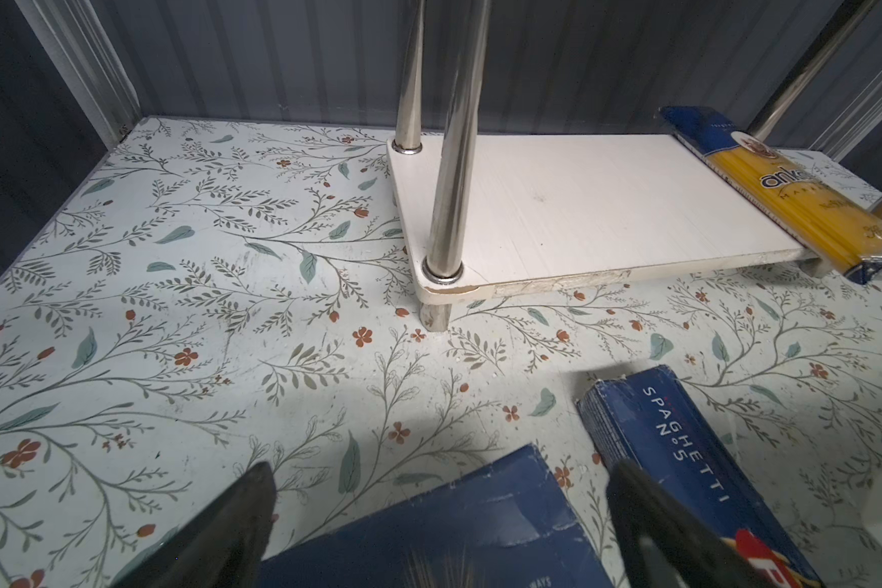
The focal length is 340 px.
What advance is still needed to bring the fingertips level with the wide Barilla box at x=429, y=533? 2.3 cm.
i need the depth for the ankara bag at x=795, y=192 32.8 cm.
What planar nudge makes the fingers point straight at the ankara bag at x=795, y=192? Right: 34.7 cm and up: 1.6 cm.
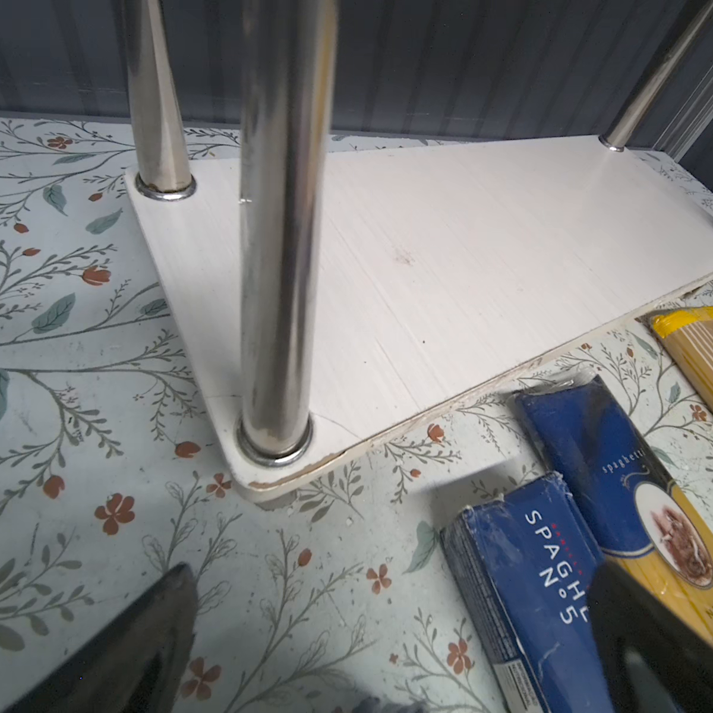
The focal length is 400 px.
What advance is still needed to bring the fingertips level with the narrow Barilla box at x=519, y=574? 5.9 cm.
